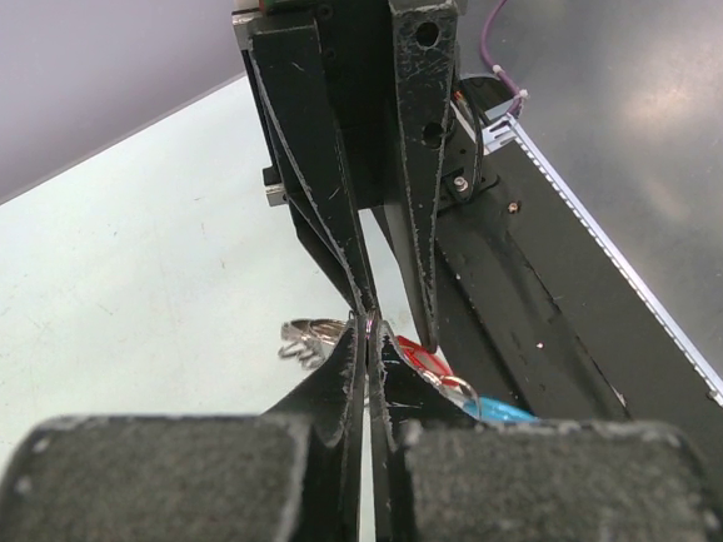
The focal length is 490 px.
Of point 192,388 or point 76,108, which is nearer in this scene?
point 192,388

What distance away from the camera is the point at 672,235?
0.390 meters

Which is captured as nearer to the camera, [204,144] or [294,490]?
[294,490]

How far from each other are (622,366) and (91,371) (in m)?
0.493

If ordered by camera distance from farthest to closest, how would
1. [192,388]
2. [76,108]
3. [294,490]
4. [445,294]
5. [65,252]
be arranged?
[76,108] > [65,252] > [192,388] > [445,294] > [294,490]

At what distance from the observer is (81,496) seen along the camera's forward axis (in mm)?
32

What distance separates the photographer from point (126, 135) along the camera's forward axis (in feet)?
2.224

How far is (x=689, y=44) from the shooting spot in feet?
1.530

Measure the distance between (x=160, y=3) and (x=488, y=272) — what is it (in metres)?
0.523

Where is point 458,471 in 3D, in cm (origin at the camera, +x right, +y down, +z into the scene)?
(0.6, 1.3, 3.2)

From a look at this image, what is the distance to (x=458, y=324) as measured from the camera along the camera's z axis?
1.356 ft

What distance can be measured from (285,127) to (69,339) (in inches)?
19.08

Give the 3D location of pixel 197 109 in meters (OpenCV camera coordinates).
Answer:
(-0.217, -0.213, 0.646)

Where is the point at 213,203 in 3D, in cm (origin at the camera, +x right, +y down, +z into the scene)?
(-16.9, -7.7, 56.0)

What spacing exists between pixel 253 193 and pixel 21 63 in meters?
0.348

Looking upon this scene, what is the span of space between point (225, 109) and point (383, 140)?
1.600ft

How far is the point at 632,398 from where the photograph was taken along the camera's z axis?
1.132 ft

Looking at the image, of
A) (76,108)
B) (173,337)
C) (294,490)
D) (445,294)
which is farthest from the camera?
(76,108)

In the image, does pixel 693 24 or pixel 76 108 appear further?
pixel 76 108

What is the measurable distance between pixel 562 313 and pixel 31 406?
524 millimetres

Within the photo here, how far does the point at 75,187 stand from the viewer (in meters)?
0.643

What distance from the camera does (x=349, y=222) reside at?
0.570ft

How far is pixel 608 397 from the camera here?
35.1 centimetres
